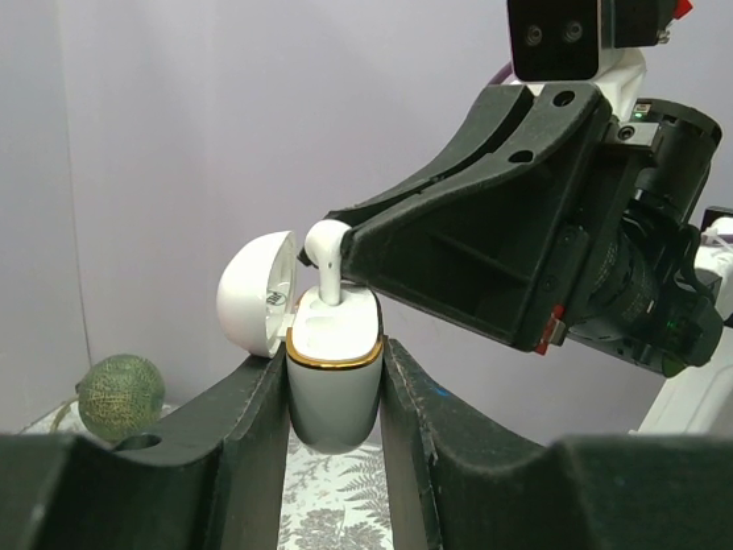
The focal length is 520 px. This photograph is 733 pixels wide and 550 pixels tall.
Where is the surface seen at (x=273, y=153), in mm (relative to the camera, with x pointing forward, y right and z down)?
(727, -131, -171)

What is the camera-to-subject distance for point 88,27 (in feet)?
2.38

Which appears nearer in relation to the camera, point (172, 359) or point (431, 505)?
point (431, 505)

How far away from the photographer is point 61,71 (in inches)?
29.64

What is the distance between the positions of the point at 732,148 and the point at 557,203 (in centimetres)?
58.1

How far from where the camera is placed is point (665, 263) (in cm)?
27.8

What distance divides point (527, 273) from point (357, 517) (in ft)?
1.74

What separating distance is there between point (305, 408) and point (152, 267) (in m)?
0.77

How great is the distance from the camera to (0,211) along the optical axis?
2.246 feet

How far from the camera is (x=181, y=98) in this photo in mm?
730

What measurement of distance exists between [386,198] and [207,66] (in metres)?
0.64

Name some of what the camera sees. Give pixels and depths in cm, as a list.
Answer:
- white charging case [335, 392]: 11.4 cm
- white earbud [326, 247]: 14.7 cm

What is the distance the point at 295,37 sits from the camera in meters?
0.68

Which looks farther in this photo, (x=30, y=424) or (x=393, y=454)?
(x=30, y=424)

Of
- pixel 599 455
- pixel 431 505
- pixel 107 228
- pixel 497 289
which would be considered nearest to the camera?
pixel 599 455

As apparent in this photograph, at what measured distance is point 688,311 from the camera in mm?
286

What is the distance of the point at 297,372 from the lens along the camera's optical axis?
4.48 inches

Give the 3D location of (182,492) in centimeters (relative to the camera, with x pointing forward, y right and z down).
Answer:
(4.6, -1.7, 2.0)
